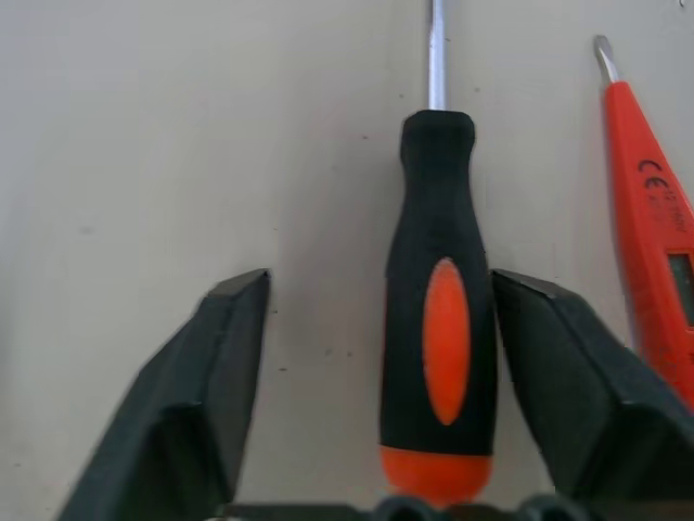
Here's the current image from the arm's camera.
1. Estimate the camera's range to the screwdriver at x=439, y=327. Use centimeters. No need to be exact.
8 centimeters
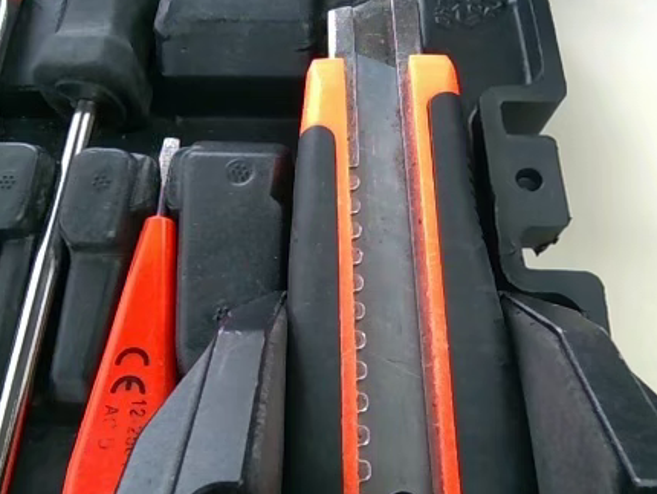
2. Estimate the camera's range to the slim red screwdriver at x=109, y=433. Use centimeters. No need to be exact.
10 centimeters
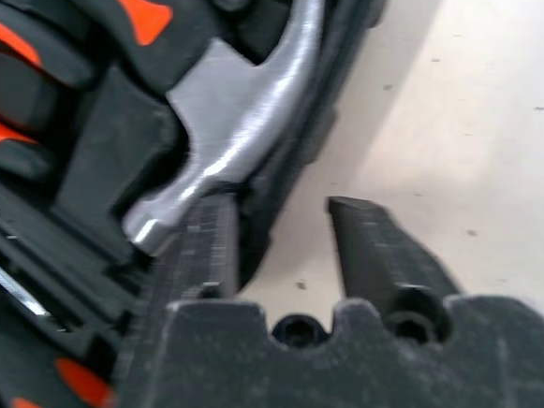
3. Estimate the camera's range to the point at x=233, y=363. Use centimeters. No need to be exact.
5 centimeters
